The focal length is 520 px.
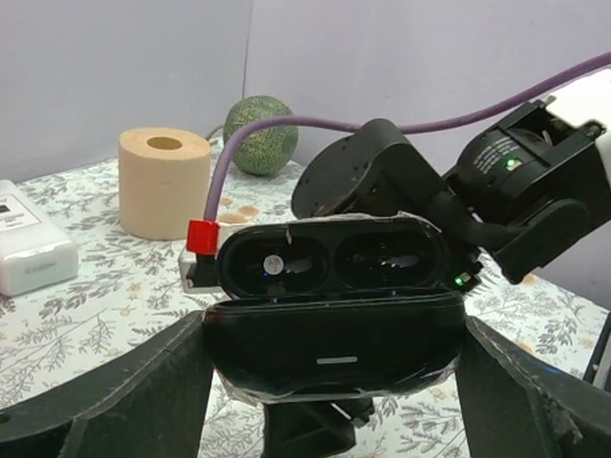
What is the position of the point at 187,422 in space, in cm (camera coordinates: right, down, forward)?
(-2.8, 4.6, 12.2)

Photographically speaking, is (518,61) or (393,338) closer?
(393,338)

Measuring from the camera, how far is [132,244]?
0.632 meters

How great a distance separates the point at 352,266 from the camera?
14.9 cm

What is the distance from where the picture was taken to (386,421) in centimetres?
44.9

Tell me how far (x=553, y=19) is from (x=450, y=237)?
1.752 ft

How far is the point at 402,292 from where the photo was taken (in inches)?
5.30

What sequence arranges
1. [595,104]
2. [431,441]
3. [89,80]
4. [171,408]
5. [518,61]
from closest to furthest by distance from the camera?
[171,408] → [595,104] → [431,441] → [518,61] → [89,80]

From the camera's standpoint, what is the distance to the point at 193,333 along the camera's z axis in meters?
0.129

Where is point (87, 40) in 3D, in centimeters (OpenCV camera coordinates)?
(-29.7, -25.6, 74.6)

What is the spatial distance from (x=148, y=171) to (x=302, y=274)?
49.0cm

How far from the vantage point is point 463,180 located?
0.313 m

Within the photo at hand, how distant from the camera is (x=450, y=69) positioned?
0.775 m

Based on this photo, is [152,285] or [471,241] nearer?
[471,241]

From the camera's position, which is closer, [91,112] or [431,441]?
[431,441]

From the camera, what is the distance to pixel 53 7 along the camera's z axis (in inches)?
27.34

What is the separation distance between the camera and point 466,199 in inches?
12.19

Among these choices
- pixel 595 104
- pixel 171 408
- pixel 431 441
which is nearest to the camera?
pixel 171 408

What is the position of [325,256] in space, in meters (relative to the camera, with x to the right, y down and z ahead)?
(0.006, 0.008, 0.148)

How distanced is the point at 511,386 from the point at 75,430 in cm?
7.5

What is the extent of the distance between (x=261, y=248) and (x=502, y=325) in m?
0.533

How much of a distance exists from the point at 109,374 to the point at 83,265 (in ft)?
1.713

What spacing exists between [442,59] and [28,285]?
61.9 cm
